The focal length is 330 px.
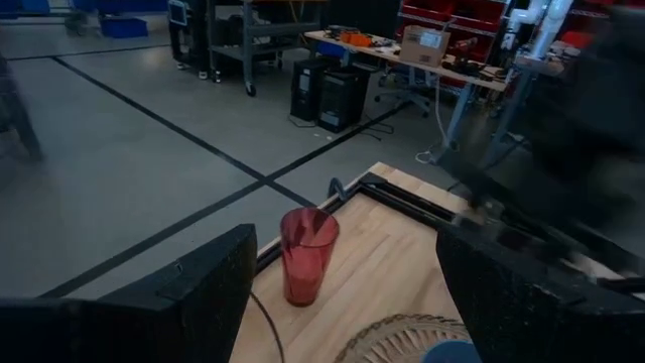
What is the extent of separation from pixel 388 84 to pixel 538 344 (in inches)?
177.53

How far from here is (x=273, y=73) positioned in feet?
15.13

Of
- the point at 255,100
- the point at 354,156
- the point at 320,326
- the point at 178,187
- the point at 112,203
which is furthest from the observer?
the point at 255,100

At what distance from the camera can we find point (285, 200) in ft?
7.30

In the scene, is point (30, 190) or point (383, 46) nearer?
point (30, 190)

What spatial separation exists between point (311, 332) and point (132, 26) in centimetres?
589.4

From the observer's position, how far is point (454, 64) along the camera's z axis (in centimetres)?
266.0

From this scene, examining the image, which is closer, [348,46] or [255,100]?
[348,46]

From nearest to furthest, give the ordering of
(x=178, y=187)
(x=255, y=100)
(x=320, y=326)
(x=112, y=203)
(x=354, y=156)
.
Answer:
(x=320, y=326) → (x=112, y=203) → (x=178, y=187) → (x=354, y=156) → (x=255, y=100)

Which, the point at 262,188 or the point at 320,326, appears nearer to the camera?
the point at 320,326

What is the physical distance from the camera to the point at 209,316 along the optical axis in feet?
0.23

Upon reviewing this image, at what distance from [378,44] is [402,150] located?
1.04 metres

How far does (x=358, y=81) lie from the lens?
3140 mm

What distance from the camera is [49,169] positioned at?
2.13 m

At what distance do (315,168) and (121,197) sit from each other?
1.36 metres

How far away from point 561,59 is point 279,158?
2.10m

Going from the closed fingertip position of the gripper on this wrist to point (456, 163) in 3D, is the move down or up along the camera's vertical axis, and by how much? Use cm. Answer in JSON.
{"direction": "up", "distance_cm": 4.0}

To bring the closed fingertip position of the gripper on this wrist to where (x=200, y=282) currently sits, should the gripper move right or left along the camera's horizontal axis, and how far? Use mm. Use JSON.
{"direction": "left", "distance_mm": 36}

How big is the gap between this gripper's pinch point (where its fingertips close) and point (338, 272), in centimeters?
53.8

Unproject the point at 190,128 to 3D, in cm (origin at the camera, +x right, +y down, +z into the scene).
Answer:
(-119.8, -50.0, 291.3)

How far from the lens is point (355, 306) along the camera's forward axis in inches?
22.39

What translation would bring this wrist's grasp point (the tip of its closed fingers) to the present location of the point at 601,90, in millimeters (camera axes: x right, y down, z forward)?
(185, -85, 118)

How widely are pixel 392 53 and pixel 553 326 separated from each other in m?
3.07

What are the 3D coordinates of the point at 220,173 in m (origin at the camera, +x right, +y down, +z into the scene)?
(-0.763, -0.077, 2.382)

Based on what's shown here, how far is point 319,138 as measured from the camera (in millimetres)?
3081

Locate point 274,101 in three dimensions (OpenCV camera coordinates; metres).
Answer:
(-0.574, -0.951, 3.738)

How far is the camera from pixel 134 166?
2.30 meters
